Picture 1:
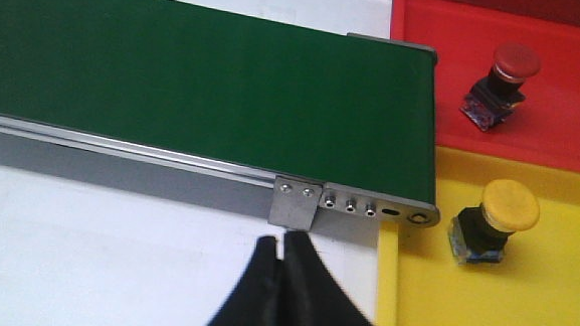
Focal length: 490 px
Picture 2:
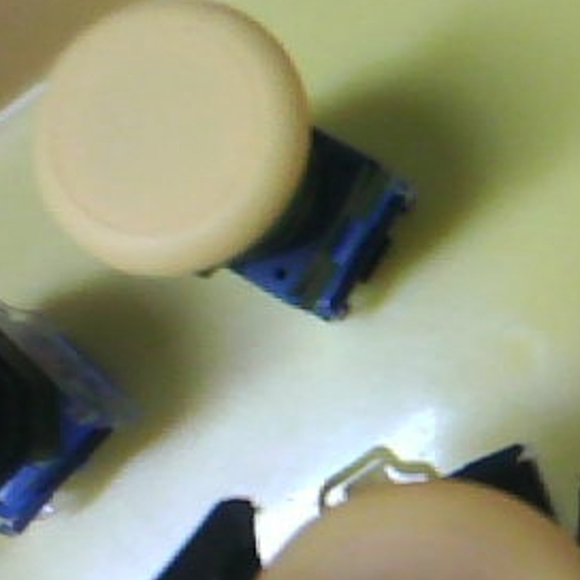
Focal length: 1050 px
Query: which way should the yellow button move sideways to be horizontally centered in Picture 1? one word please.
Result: Left
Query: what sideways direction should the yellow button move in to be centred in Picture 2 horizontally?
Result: Right
